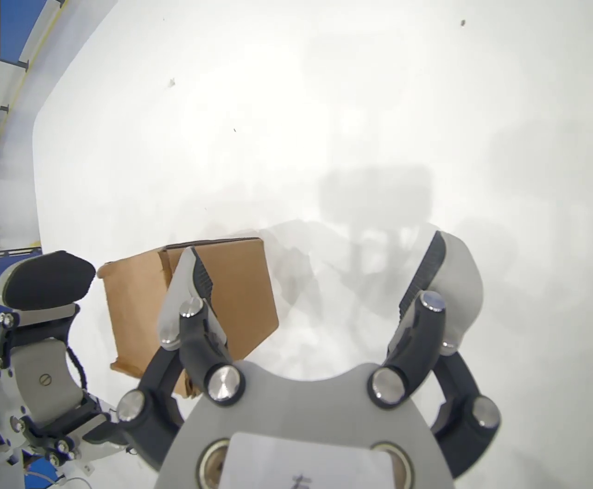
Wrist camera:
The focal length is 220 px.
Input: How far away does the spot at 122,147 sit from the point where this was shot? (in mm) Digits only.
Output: 273
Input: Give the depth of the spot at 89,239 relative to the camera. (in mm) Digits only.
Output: 334
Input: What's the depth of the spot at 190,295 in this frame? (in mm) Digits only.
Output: 89
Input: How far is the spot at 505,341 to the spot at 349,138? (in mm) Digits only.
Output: 153
